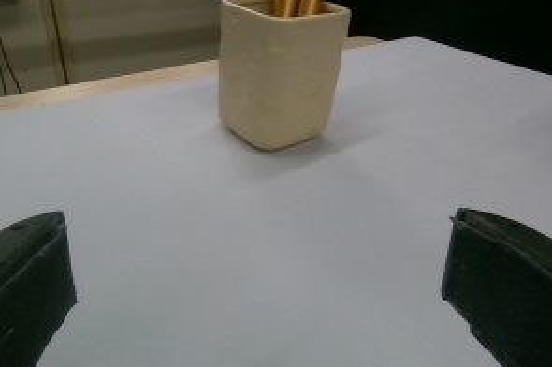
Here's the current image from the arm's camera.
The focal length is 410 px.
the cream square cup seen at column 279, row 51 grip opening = 96 millimeters
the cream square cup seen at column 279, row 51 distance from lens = 289 millimeters
